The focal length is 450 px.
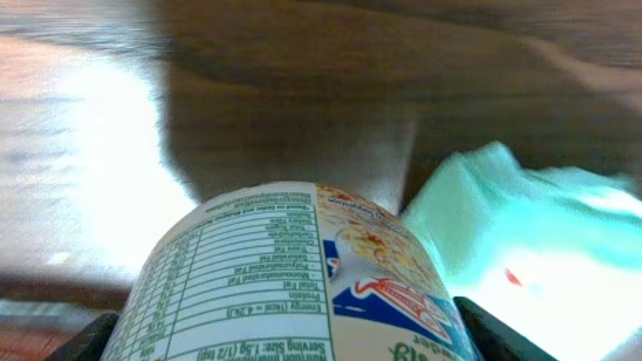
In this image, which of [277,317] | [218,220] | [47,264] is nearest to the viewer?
[277,317]

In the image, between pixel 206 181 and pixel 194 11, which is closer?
pixel 194 11

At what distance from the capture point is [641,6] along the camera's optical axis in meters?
0.105

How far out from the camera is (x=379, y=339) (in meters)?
0.063

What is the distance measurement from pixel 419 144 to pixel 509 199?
0.027 metres

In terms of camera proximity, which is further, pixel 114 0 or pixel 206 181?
pixel 206 181

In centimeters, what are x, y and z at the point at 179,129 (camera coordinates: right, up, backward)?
(-3.5, 1.3, -10.7)

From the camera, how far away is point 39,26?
0.089 m

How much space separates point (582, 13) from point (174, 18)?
8.9 centimetres

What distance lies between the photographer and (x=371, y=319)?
0.066 metres

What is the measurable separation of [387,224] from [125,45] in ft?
0.224

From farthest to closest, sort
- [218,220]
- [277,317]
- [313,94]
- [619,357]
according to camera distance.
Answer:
1. [619,357]
2. [313,94]
3. [218,220]
4. [277,317]

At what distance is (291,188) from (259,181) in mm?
29

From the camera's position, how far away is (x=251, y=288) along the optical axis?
2.69 inches

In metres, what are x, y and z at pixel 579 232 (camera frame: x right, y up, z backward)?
(0.057, -0.012, -0.104)

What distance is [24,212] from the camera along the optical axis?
0.115 metres

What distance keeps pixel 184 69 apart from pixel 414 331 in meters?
0.073

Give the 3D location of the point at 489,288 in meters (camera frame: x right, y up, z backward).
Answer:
(0.039, -0.025, -0.108)

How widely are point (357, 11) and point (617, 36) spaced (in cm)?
6.1

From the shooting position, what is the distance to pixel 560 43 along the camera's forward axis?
4.21 inches

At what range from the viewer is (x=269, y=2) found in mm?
93

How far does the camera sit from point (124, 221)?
0.396ft

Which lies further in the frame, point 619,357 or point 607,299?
point 619,357
